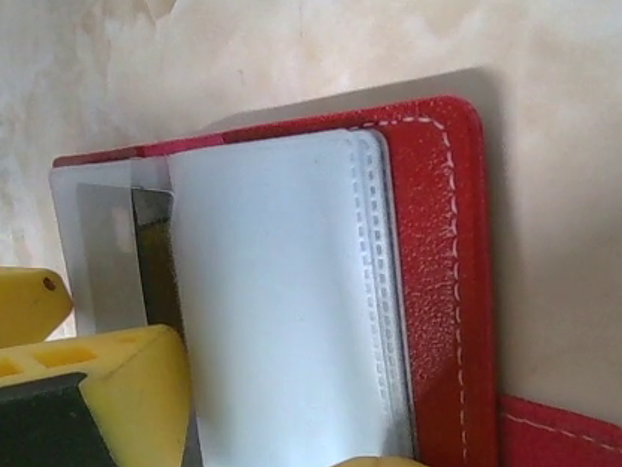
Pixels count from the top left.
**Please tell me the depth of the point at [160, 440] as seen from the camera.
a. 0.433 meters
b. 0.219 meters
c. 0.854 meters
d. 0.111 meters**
d

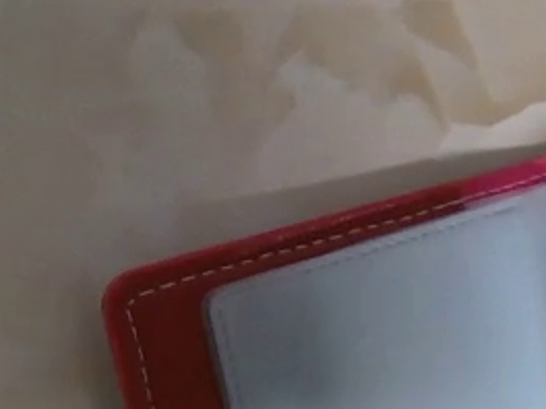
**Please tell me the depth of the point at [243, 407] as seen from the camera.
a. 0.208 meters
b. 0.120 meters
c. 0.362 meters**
b

